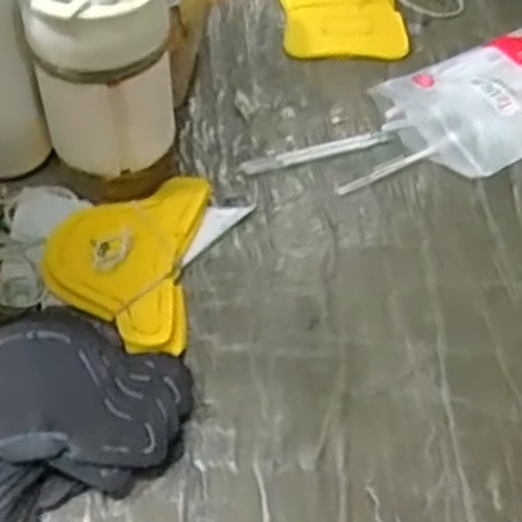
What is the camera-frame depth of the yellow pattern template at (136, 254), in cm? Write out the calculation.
Opposite edges: (175, 177), (175, 356)
Physical size parallel to the image plane ≈ 11.4 cm
Apparent size = 356 - 177 = 179 px
Focal length ≈ 880 px
Distance = focal length × physical size / apparent size = 880 × 11.4 / 179 = 56.0 cm
